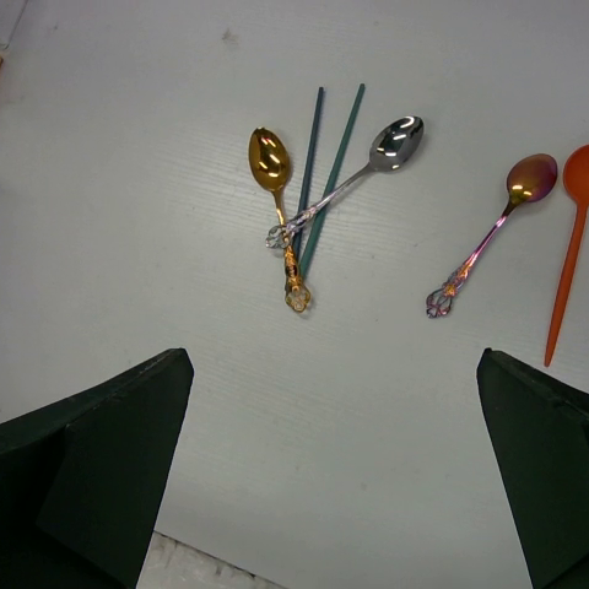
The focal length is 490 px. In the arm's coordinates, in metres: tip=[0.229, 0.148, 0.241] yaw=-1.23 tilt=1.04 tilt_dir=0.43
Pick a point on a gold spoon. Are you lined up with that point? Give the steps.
Gold spoon: at (268, 156)
Where the gripper would land, going straight down: (380, 372)
Offset right in the picture ~ -0.090 m
Offset up in the picture ~ 0.181 m
Picture right, in the arm's axes = (cos(yaw), sin(yaw)) = (cos(-1.23), sin(-1.23)) = (0.334, -0.942)
Picture up, in the arm's axes = (-sin(yaw), cos(yaw)) = (0.942, 0.334)
Move = offset right * picture right + offset up * picture up = -0.090 * (0.334, -0.942) + 0.181 * (0.942, 0.334) = (0.140, 0.145) m
New position = tip + move = (0.229, 0.148) + (0.140, 0.145) = (0.369, 0.293) m
Distance to move = sqrt(0.140**2 + 0.145**2) = 0.202 m
Lined up (within 0.02 m)? 0.202 >= 0.02, so no
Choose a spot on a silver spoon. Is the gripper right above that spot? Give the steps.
Silver spoon: at (396, 144)
Where the gripper would land, going straight down: (380, 372)
Offset right in the picture ~ 0.018 m
Offset up in the picture ~ 0.183 m
Picture right, in the arm's axes = (cos(yaw), sin(yaw)) = (cos(-1.23), sin(-1.23)) = (0.334, -0.942)
Picture up, in the arm's axes = (-sin(yaw), cos(yaw)) = (0.942, 0.334)
Move = offset right * picture right + offset up * picture up = 0.018 * (0.334, -0.942) + 0.183 * (0.942, 0.334) = (0.178, 0.044) m
New position = tip + move = (0.229, 0.148) + (0.178, 0.044) = (0.407, 0.192) m
Distance to move = sqrt(0.178**2 + 0.044**2) = 0.183 m
Lined up (within 0.02 m)? 0.183 >= 0.02, so no
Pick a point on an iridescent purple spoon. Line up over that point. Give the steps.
Iridescent purple spoon: at (533, 177)
Where the gripper would land, going straight down: (380, 372)
Offset right in the picture ~ 0.123 m
Offset up in the picture ~ 0.149 m
Picture right, in the arm's axes = (cos(yaw), sin(yaw)) = (cos(-1.23), sin(-1.23)) = (0.334, -0.942)
Picture up, in the arm's axes = (-sin(yaw), cos(yaw)) = (0.942, 0.334)
Move = offset right * picture right + offset up * picture up = 0.123 * (0.334, -0.942) + 0.149 * (0.942, 0.334) = (0.181, -0.066) m
New position = tip + move = (0.229, 0.148) + (0.181, -0.066) = (0.410, 0.082) m
Distance to move = sqrt(0.181**2 + (-0.066)**2) = 0.193 m
Lined up to begin with (within 0.02 m)? 0.193 >= 0.02, so no
